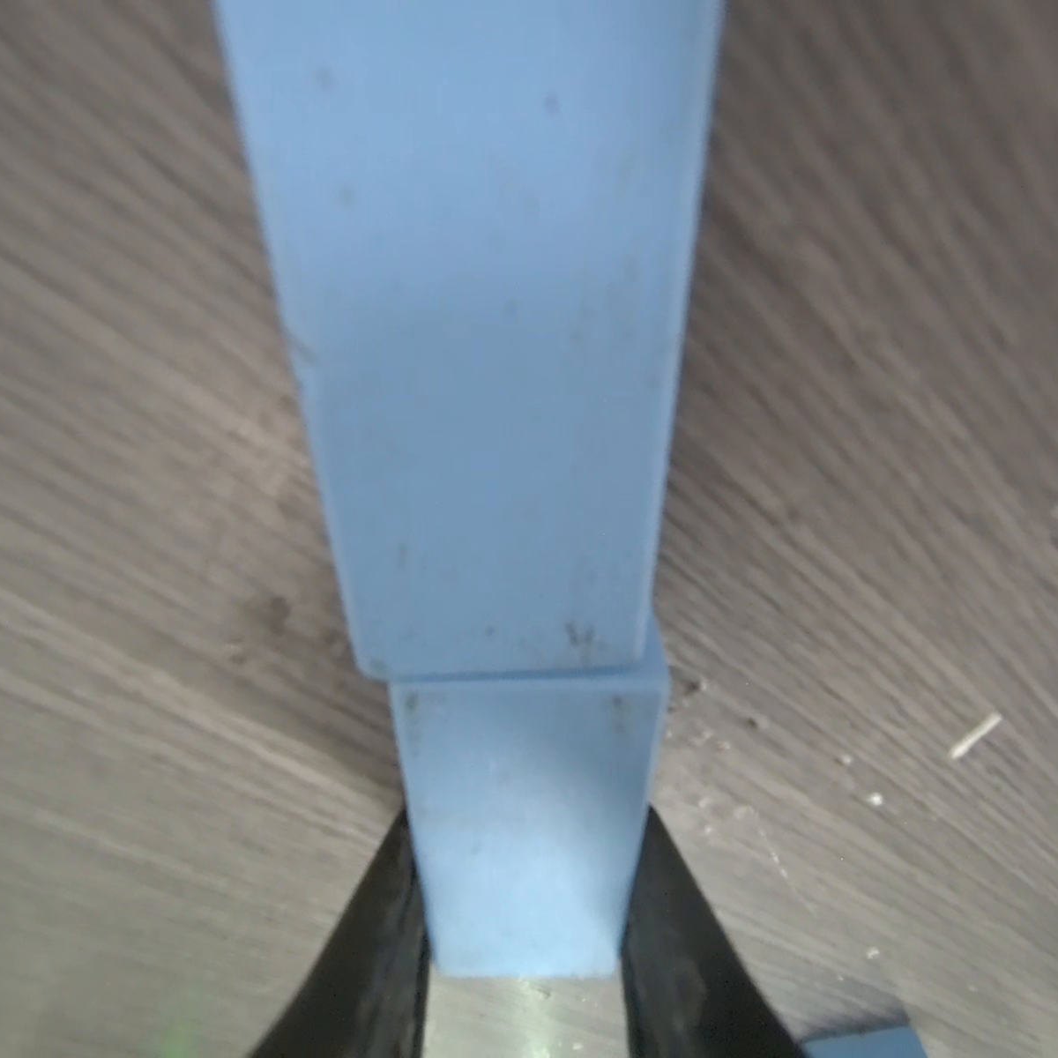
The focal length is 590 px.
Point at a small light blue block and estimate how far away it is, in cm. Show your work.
Position in the image: (548, 901)
Edge pixels: (413, 835), (648, 798)
Size in pixels = √((648 - 413)² + (835 - 798)²) = 238 px
True size ≈ 2.9 cm
Distance = focal length · true size / size in pixels = 590 · 2.9 / 238 = 7.2 cm
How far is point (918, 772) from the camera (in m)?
0.096
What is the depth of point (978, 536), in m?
0.073
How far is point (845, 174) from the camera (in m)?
0.052
